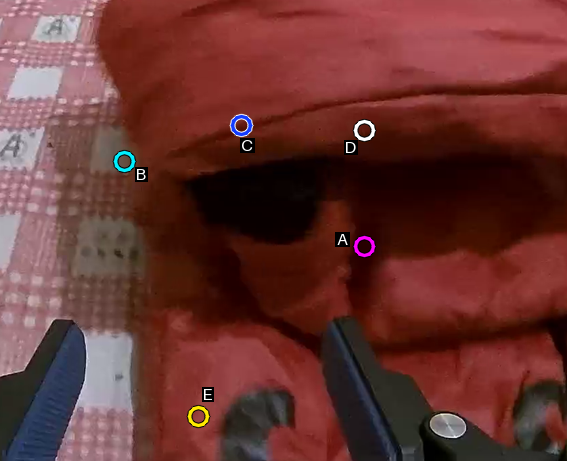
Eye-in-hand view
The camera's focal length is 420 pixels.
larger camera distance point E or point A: point A
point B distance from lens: 24.4 centimeters
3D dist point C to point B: 11.8 centimeters
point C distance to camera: 15.6 centimeters
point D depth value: 15.9 centimeters
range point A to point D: 6.0 centimeters
